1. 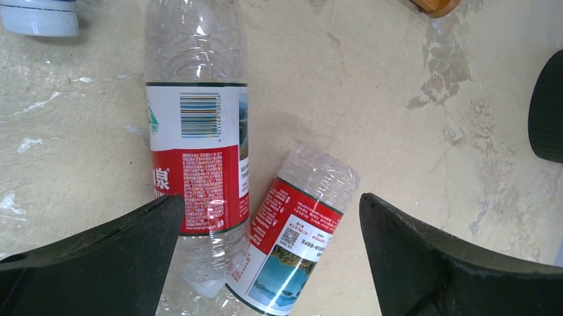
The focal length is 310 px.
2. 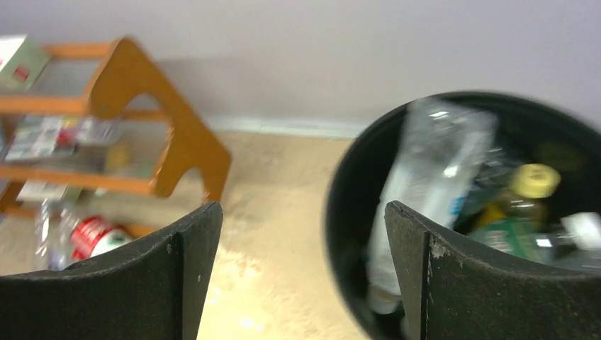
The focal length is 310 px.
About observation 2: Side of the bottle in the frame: right.
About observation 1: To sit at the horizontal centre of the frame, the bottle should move right.
